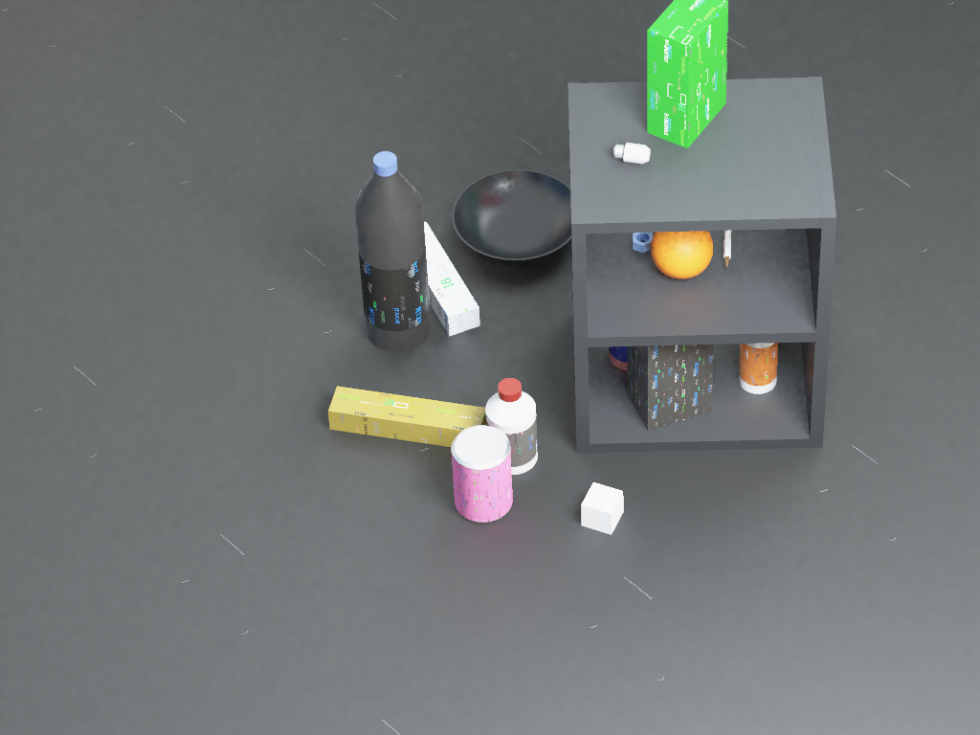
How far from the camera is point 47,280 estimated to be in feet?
14.573

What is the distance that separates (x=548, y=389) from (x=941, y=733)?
0.734 meters

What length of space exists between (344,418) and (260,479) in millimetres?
136

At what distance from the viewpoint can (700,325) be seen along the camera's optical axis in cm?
404.3

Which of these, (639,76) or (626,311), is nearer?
(626,311)

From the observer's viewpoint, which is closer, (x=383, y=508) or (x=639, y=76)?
(x=383, y=508)

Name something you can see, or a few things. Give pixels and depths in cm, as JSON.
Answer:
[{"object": "nut", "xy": [642, 245], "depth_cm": 412.4}, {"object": "bottle", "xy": [392, 258], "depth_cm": 419.9}]

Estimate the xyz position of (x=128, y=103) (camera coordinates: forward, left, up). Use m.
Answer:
(4.682, 0.521, 0.380)

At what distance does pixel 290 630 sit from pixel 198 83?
102.8 centimetres

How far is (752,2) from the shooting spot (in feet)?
15.706

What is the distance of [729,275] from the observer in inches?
161.49

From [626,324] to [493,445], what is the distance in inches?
8.83

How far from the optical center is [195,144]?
4619 mm

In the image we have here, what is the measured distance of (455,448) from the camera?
405.9 cm

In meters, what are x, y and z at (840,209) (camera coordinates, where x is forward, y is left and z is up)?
(4.484, -0.484, 0.219)

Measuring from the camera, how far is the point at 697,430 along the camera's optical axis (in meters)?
4.191

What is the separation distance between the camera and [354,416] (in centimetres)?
420.6

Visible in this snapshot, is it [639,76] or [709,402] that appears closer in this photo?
[709,402]
